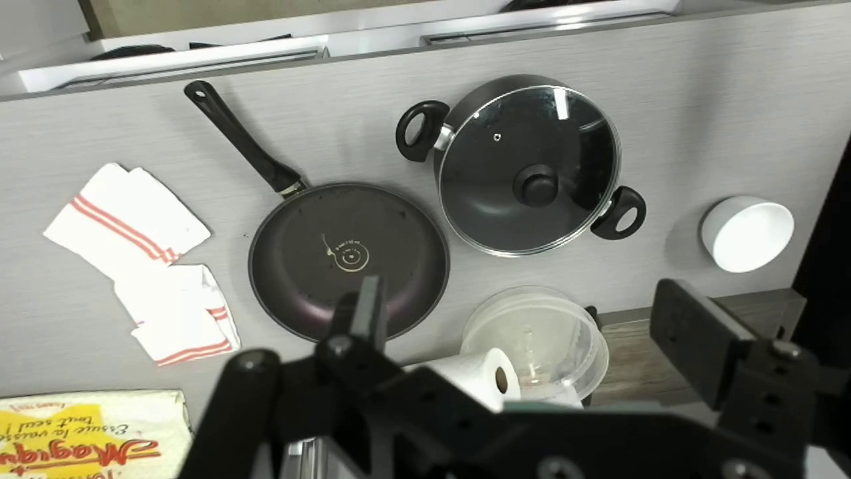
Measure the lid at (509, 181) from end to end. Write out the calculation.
True size ≈ 24.3 cm
Endpoints: (446, 215), (612, 126)
Size in the image = √((612 − 446)² + (215 − 126)²) = 188 px
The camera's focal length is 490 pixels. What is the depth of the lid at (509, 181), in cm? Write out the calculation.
Depth = focal length × true size / size in the image = 490 × 24.3 / 188 = 63.3 cm
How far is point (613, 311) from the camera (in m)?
0.927
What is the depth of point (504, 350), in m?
0.911
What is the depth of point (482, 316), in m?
0.878
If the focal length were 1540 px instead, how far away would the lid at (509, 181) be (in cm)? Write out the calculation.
Depth = focal length × true size / size in the image = 1540 × 24.3 / 188 = 199.1 cm
